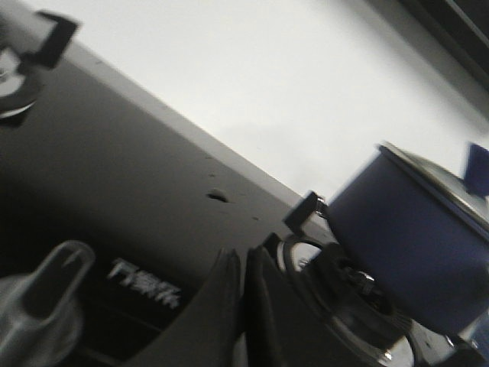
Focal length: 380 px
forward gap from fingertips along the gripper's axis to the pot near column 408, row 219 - 6.3 in.
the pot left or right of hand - Right.
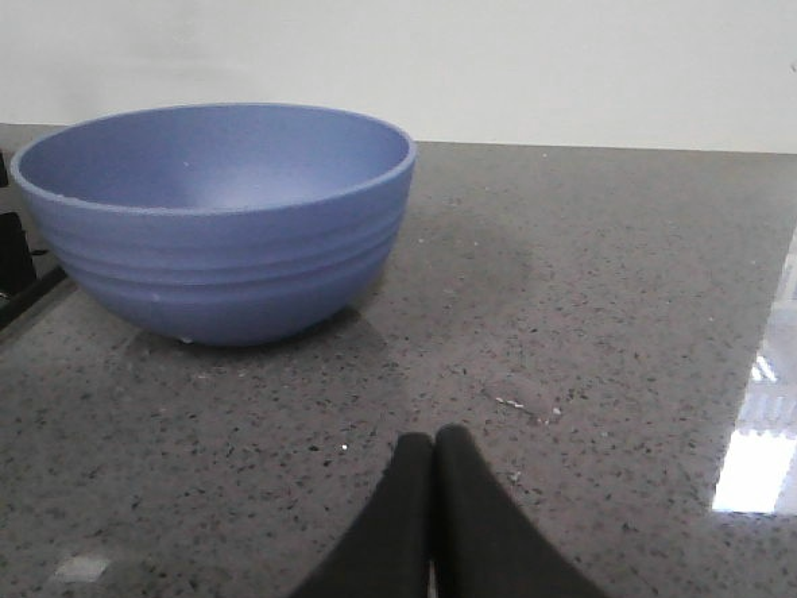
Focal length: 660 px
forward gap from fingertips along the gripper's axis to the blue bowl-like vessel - 3.8 in.
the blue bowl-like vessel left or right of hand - Left.
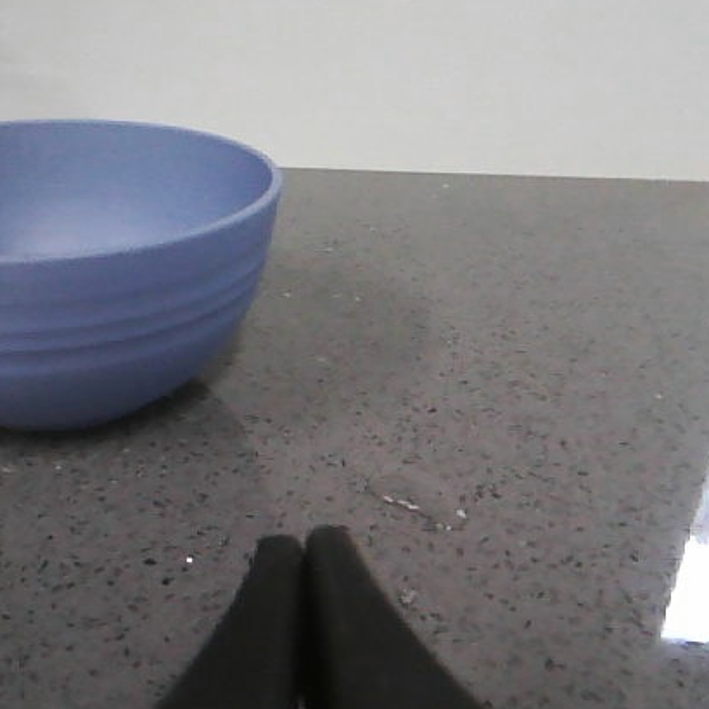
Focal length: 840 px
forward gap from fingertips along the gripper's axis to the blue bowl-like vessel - 3.8 in.
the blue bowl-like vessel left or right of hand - Left.
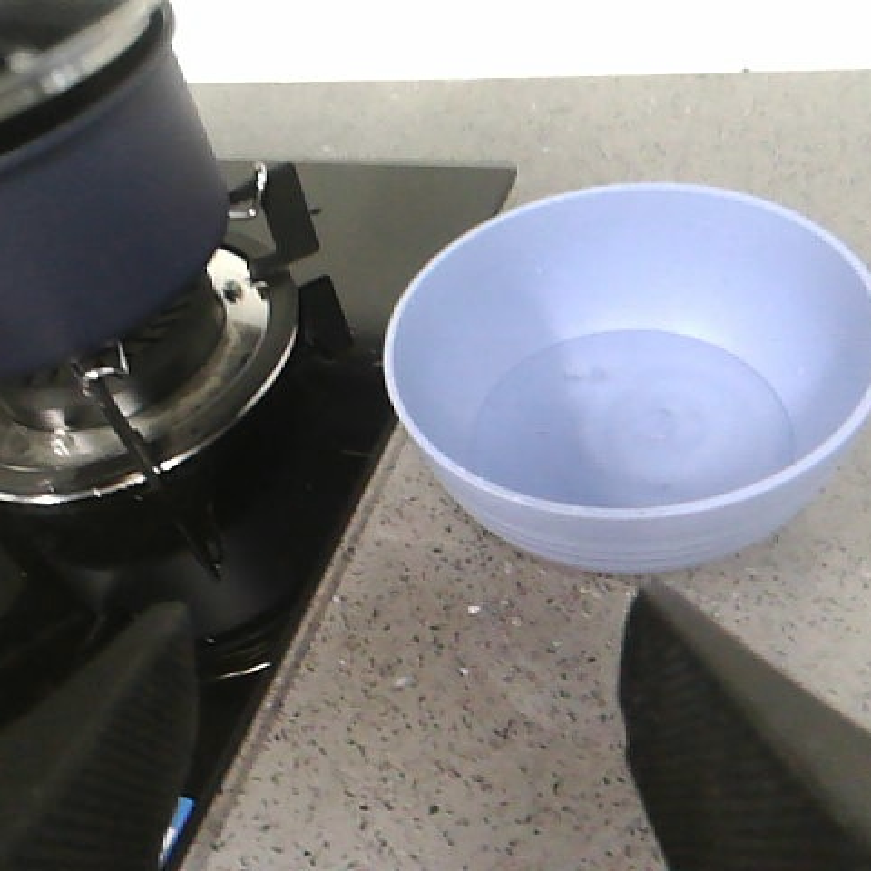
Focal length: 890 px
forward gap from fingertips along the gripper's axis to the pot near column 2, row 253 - 7.4 in.
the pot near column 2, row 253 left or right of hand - Left.
